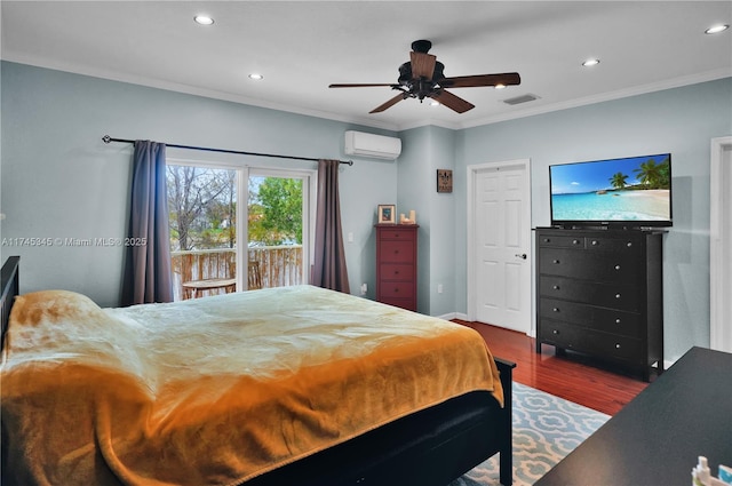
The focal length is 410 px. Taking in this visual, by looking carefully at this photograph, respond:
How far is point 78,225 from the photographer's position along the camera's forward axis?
3383mm

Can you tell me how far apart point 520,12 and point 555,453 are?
104 inches

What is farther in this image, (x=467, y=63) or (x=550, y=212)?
(x=550, y=212)

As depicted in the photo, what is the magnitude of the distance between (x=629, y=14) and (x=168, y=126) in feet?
12.1

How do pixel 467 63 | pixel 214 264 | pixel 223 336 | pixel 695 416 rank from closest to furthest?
1. pixel 695 416
2. pixel 223 336
3. pixel 467 63
4. pixel 214 264

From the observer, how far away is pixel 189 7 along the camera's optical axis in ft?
7.95

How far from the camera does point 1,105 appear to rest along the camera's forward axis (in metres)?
3.07

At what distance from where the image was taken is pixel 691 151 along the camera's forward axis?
11.7 ft

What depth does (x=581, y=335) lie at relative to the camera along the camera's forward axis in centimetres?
383

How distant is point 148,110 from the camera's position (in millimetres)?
3686

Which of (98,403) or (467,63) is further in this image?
(467,63)

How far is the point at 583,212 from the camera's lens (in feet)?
13.4

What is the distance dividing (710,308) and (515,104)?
2636 mm

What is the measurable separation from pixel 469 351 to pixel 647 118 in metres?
3.24

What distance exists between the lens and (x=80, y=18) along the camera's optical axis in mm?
2564

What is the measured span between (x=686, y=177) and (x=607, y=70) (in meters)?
1.19

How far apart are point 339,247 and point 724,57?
378cm

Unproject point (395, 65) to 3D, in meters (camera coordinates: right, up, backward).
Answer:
(0.24, 1.44, -3.33)

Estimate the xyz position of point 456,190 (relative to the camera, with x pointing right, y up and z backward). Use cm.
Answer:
(121, 70, -547)

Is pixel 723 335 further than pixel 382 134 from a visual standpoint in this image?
No

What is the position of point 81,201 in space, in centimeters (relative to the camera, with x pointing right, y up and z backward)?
(-235, 34, -339)

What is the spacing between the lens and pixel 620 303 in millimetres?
3588

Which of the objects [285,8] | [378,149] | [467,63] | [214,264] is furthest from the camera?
[378,149]
